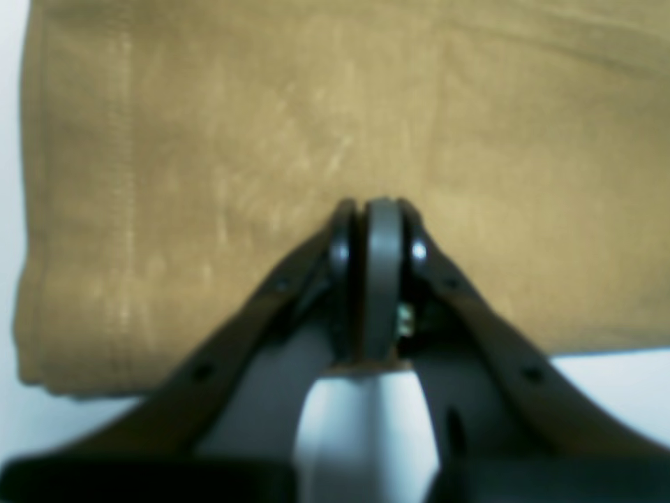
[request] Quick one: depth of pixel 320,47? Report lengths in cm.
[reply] about 12.4cm
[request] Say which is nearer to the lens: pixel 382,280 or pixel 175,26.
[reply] pixel 382,280
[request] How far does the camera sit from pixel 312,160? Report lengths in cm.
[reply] about 12.1cm
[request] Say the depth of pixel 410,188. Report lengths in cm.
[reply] about 12.4cm
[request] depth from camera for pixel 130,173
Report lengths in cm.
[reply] about 12.2cm
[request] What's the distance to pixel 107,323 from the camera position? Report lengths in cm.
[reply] about 11.7cm
